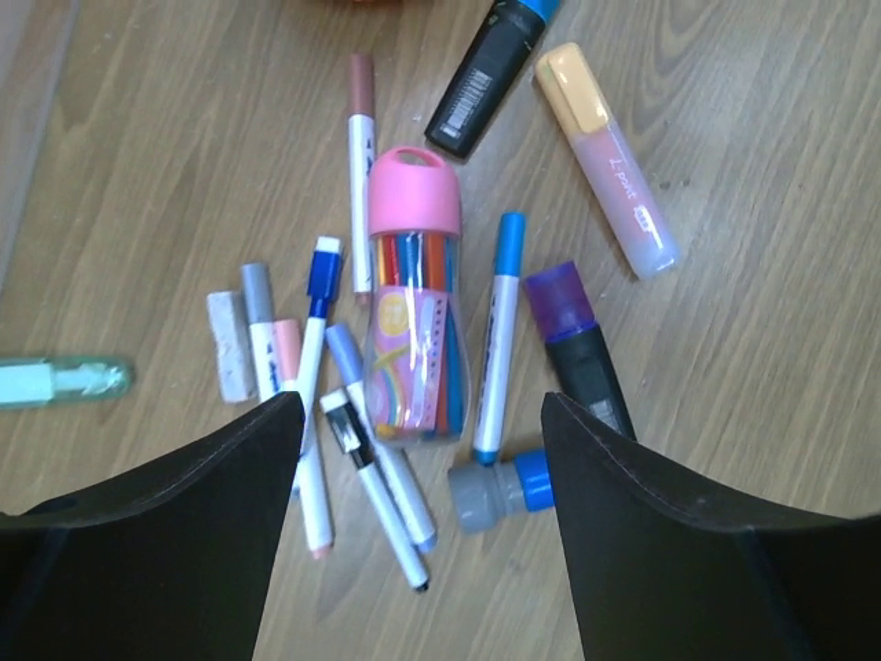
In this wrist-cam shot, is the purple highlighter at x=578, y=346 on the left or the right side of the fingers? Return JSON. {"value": "right"}
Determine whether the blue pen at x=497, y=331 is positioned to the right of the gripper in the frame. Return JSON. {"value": true}
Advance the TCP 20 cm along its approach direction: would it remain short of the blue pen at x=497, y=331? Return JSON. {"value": false}
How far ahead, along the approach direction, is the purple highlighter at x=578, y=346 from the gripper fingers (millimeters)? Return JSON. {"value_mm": 78}
